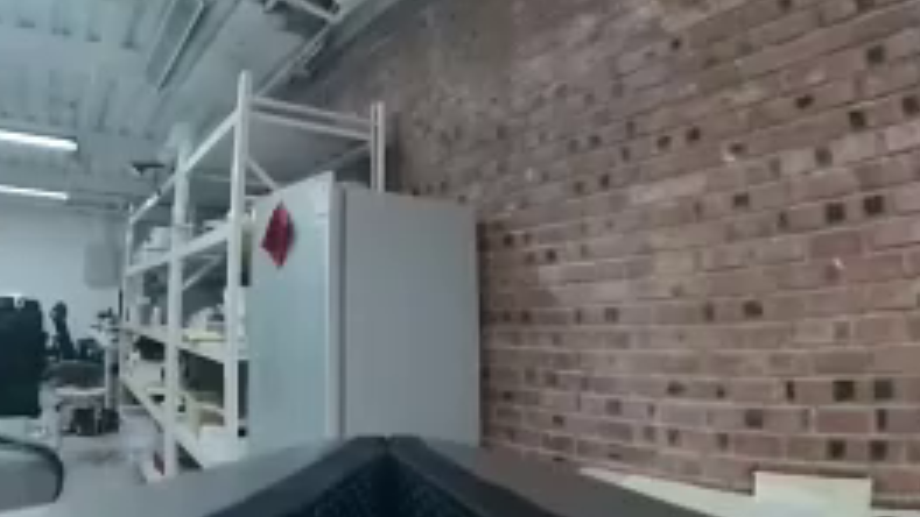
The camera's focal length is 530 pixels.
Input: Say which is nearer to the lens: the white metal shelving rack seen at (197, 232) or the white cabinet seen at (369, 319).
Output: white cabinet
